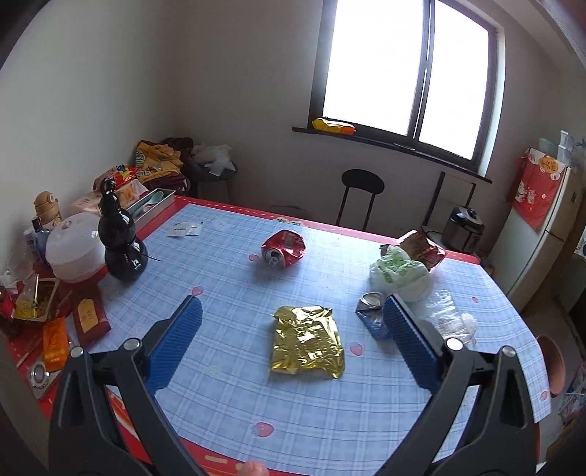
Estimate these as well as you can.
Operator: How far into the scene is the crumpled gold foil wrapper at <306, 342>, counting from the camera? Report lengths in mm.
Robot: 328
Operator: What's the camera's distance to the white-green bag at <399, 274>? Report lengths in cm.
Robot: 40
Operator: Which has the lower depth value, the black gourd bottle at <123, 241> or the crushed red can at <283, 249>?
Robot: black gourd bottle
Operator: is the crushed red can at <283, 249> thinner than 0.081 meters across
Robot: no
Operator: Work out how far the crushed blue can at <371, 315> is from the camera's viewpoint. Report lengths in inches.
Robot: 16
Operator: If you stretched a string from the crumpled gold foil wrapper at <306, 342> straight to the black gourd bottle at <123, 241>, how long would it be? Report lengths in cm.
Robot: 38
